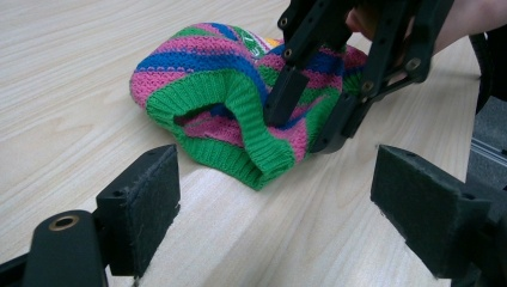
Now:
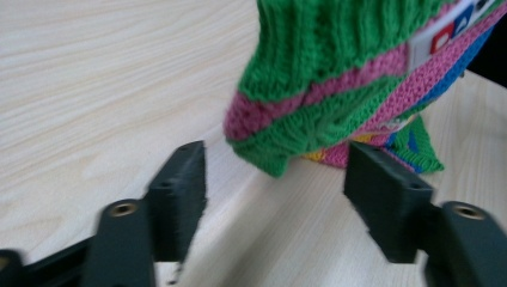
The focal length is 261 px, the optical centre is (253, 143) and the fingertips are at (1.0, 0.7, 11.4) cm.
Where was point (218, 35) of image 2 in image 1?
[202, 5]
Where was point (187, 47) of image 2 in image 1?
[176, 17]
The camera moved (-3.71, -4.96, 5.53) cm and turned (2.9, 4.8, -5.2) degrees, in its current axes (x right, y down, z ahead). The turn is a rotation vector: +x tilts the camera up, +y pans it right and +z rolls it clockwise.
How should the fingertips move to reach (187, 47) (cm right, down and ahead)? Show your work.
Same point in image 1: (176, 17)
Lens distortion: small
Corrected for the turn = (176, 17) rotated by (-2.9, -4.8, 5.2) degrees = (165, 22)
Disparity in y = 22 - 47 = -25 px
Pixels from centre = 22 - 143 = -121 px
Depth = (focal length * move down - pixels from centre * move ahead) / disparity = (261 * (-4.96) - (-121) * 5.53) / (-25) = (-1294.56 - (-669.13)) / (-25) = -625.43 / (-25) = 25.0 cm
Right of the camera: about -6.5 cm
Down from the camera: about -9.3 cm
From the fingertips = (right, down, depth) - fingertips = (-6.5, -9.3, 25.0) - (1.0, 0.7, 11.4) = (-7.5, -10.0, 13.6) cm
Would closing now pinch that exact spot? no
